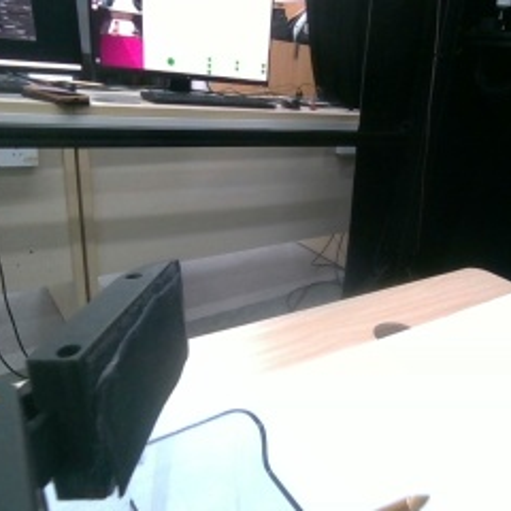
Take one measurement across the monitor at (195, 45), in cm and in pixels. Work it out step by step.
Actual size ≈ 60.4 cm
Opposite edges: (92, 45), (269, 45)
Apparent size = 269 - 92 = 177 px
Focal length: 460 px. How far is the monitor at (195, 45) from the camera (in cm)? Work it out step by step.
Depth = focal length · actual size / apparent size = 460 · 60.4 / 177 = 157.0 cm
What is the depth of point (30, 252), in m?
1.25
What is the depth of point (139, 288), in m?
0.08
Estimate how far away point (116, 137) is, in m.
0.92
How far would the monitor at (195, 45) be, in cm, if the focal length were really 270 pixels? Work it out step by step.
Depth = focal length · actual size / apparent size = 270 · 60.4 / 177 = 92.1 cm
